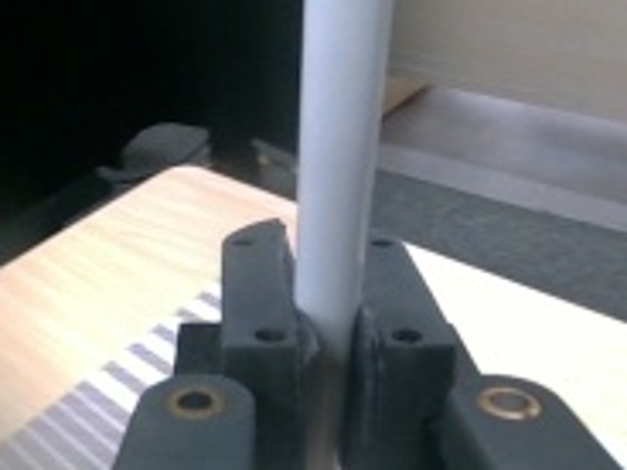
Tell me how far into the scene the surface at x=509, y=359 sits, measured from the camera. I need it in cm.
roughly 47.4cm

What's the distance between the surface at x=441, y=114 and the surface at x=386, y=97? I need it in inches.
roughly 6.6in

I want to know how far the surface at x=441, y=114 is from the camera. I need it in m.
roughly 2.221m

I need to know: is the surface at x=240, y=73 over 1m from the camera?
yes

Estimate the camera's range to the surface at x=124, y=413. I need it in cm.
roughly 45.2cm

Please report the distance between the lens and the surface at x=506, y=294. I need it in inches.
roughly 20.7in

